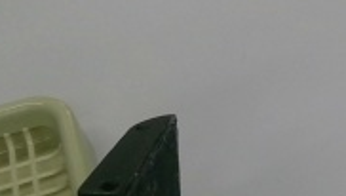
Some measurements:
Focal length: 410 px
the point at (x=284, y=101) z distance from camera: 10 inches
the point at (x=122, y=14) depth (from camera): 12 inches
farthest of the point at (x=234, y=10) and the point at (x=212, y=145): The point at (x=234, y=10)
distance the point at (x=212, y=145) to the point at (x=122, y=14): 5 inches
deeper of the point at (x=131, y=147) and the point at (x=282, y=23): The point at (x=282, y=23)
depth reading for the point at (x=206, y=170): 9 inches
